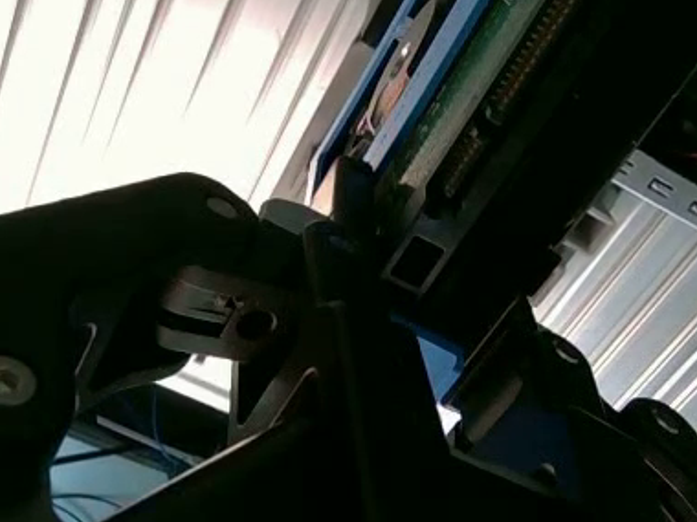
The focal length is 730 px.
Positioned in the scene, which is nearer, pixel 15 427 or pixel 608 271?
pixel 15 427

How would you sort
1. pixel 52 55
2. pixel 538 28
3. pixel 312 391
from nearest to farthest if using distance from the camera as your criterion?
pixel 312 391, pixel 538 28, pixel 52 55

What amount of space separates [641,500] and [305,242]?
0.062 metres

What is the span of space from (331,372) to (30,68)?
1.526 feet

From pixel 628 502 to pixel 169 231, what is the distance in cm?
7.1

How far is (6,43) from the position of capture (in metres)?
0.476

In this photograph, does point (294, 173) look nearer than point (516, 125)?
No

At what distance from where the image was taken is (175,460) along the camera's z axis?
1.451m

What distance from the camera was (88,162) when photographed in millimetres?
512

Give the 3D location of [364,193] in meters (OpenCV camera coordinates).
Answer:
(0.003, -0.014, 0.155)

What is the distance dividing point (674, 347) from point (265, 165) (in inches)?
13.38

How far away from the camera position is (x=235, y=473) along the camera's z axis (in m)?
0.075

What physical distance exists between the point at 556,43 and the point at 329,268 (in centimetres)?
5.2

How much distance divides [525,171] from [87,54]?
423 millimetres

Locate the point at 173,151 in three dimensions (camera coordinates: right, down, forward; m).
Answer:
(-0.120, -0.075, 0.504)

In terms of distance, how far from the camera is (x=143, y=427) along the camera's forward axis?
1.460 meters

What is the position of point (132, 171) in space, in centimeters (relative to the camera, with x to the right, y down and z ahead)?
(-15.1, -6.3, 51.4)

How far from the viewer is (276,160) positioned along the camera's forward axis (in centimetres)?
50.2

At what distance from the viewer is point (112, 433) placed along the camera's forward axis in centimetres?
148.4

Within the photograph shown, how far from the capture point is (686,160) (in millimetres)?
314

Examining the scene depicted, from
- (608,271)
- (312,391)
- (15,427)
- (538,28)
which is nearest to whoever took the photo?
(15,427)

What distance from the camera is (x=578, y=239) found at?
470 mm
